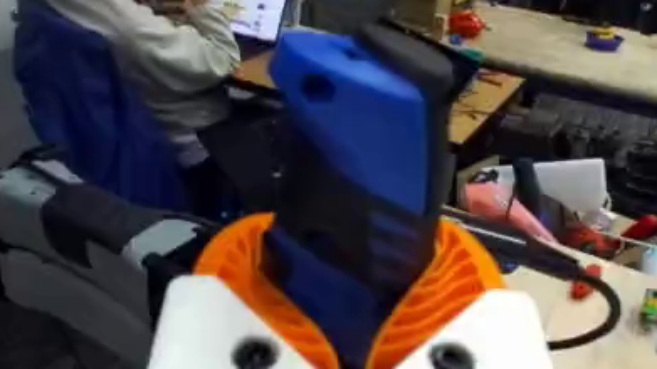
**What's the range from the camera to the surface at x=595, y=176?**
1.07 metres

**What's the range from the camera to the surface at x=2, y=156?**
2.34 metres

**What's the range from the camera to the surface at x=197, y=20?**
1.66 metres

